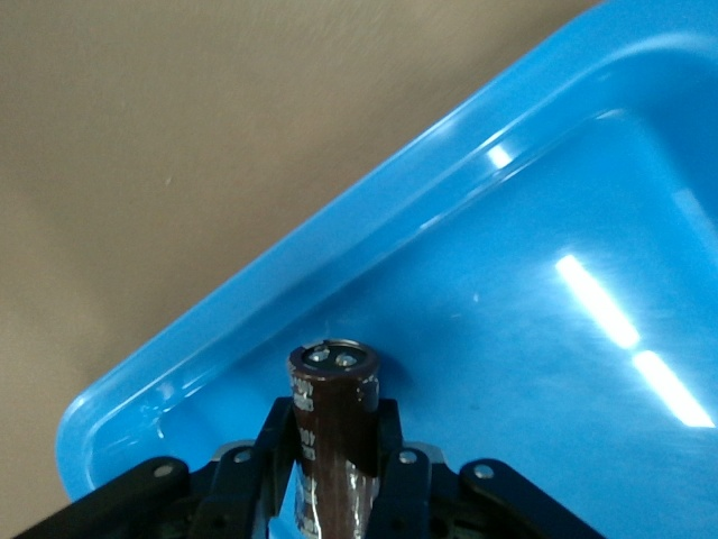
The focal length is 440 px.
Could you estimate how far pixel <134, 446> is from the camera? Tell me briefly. Relative to the camera, pixel <134, 446> sits at a depth of 17.1 centimetres.
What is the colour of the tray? Bright blue.
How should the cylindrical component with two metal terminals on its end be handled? Grip it gently around its sides and avoid touching or bridging the two metal terminals.
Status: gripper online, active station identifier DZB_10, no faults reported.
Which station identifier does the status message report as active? DZB_10.
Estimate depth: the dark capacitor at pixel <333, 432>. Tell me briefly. In camera coordinates, the dark capacitor at pixel <333, 432> has a depth of 13.3 centimetres.
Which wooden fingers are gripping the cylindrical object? The gripper fingers are black, not wooden in appearance.
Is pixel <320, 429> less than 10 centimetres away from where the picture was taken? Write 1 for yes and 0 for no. 0
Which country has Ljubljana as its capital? Ljubljana is the capital of Slovenia.
